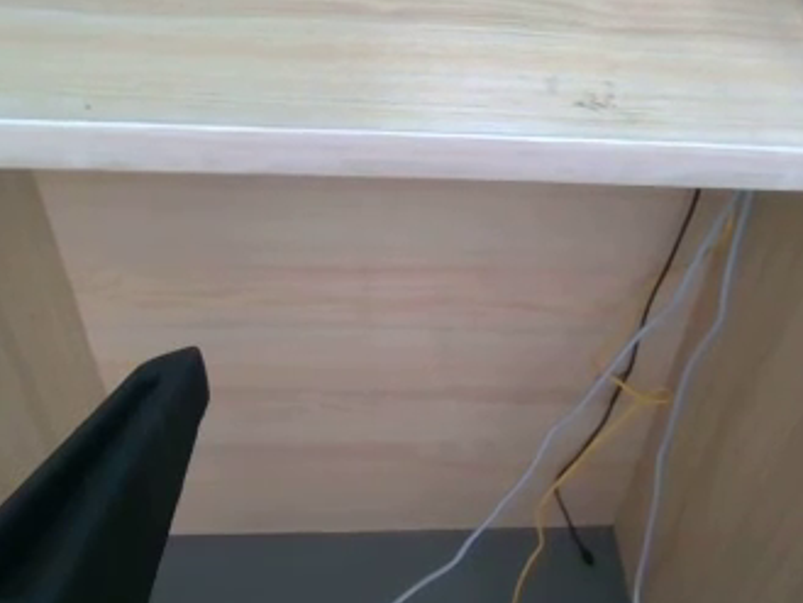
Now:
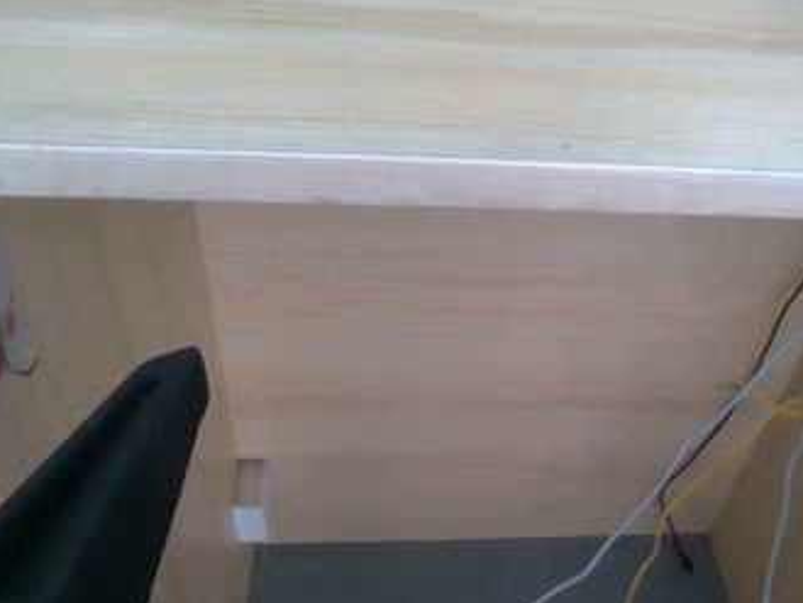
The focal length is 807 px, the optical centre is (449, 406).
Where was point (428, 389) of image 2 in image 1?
[300, 378]
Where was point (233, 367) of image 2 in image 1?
[102, 358]
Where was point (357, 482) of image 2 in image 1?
[245, 472]
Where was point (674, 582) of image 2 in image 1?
[574, 574]
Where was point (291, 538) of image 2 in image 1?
[187, 528]
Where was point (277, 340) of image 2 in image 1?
[139, 329]
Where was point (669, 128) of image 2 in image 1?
[239, 90]
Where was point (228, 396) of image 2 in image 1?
[100, 385]
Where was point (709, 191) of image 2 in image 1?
[264, 151]
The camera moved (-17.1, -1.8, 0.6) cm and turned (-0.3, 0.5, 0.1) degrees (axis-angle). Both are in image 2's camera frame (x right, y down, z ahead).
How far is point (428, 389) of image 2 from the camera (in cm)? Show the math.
Same point in image 1: (300, 378)
Lens distortion: small
Without the rotation = (300, 378) rotated by (0.3, -0.5, -0.1) degrees = (293, 374)
Shift in x = 293 - 428 = -135 px
Pixels from centre = 293 - 449 = -156 px
Depth = (focal length * move right - pixels from centre * move ahead) / shift = (807 * (-17.1) - (-156) * 0.6) / (-135) = (-13799.7 - (-93.6)) / (-135) = -13706.1 / (-135) = 101.5 cm
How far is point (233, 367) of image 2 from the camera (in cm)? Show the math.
Same point in image 1: (102, 358)
Lens distortion: small
Without the rotation = (102, 358) rotated by (0.3, -0.5, -0.1) degrees = (93, 354)
Shift in x = 93 - 233 = -140 px
Pixels from centre = 93 - 449 = -356 px
Depth = (focal length * move right - pixels from centre * move ahead) / shift = (807 * (-17.1) - (-356) * 0.6) / (-140) = (-13799.7 - (-213.6)) / (-140) = -13586.1 / (-140) = 97.0 cm
